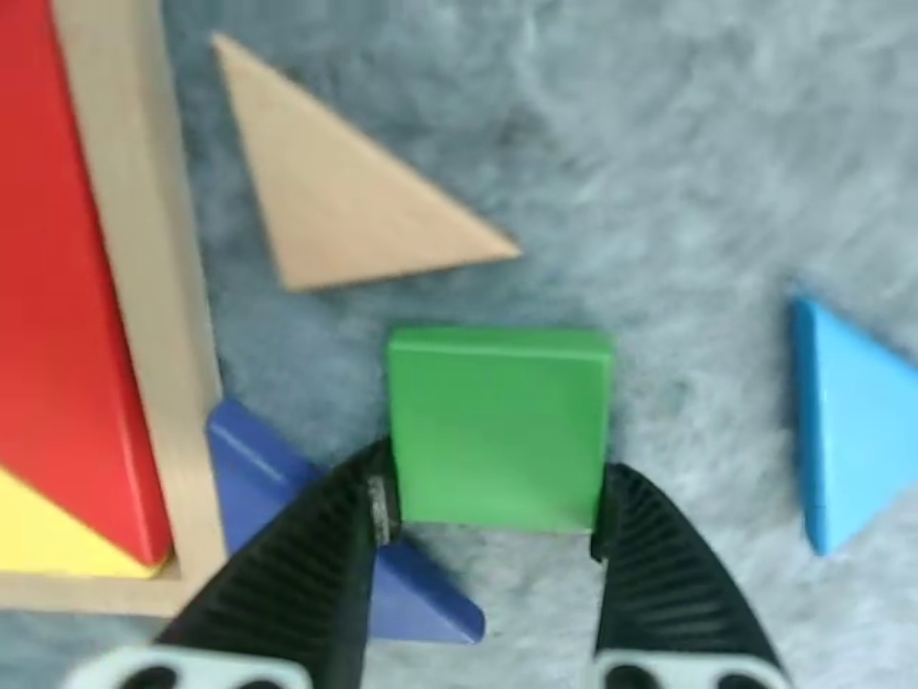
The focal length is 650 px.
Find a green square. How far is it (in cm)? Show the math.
Location: (498, 428)
Opposite edges: (390, 427), (608, 432)
Size in pixels = √((608 − 390)² + (432 − 427)²) = 218 px
Actual size ≈ 3.5 cm
Depth = focal length × actual size ÷ size in pixels = 650 × 3.5 ÷ 218 = 10.4 cm
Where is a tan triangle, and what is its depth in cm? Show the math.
Location: (337, 208)
Opposite edges: (277, 269), (371, 138)
Size in pixels = √((371 − 277)² + (269 − 138)²) = 161 px
Actual size ≈ 2.3 cm
Depth = focal length × actual size ÷ size in pixels = 650 × 2.3 ÷ 161 = 9.3 cm
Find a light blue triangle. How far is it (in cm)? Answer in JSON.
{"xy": [849, 422], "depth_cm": 10.2}
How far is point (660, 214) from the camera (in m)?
0.097
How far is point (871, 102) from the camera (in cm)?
9.0
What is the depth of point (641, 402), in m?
0.111
